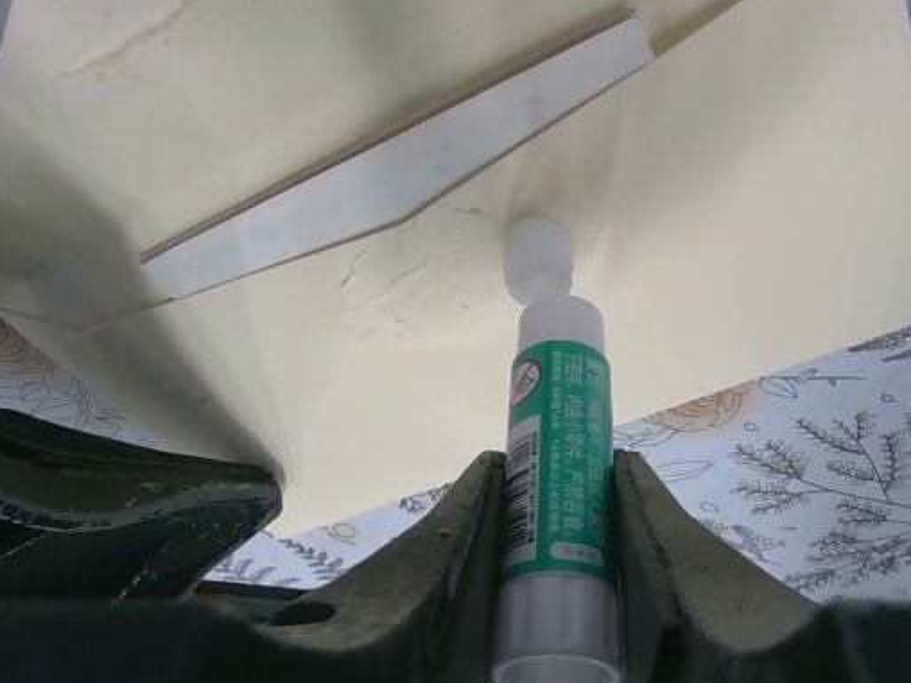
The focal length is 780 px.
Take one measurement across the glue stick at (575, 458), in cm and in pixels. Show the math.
Real size ≈ 1.8 cm
Opposite edges: (508, 458), (612, 458)
Size in the image = 612 - 508 = 104 px
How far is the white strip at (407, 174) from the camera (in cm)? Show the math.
Real size ≈ 1.6 cm
Opposite edges: (389, 139), (423, 206)
Size in the image = √((423 - 389)² + (206 - 139)²) = 75 px
Depth = focal length × real size / size in the image = 780 × 1.6 / 75 = 16.6 cm
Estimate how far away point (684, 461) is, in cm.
23.1
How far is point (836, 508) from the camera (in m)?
0.244
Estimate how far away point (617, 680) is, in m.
0.114
